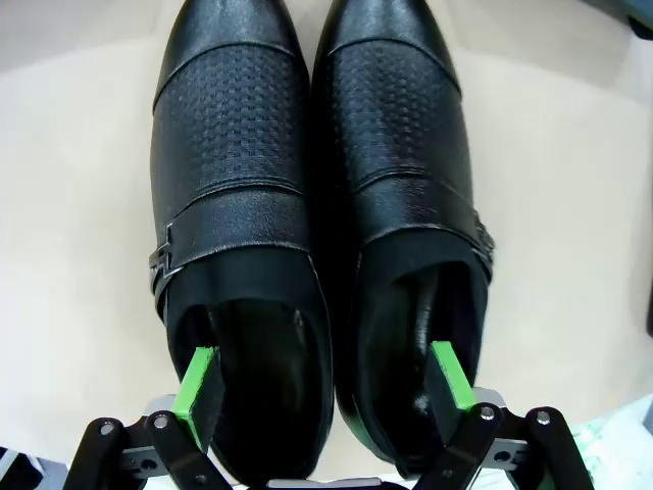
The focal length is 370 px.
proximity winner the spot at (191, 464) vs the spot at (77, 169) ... the spot at (191, 464)
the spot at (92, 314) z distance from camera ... 8.2 in
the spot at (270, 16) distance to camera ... 6.0 in
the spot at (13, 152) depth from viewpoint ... 7.0 in
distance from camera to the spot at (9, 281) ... 7.6 in
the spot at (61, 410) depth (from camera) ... 8.6 in
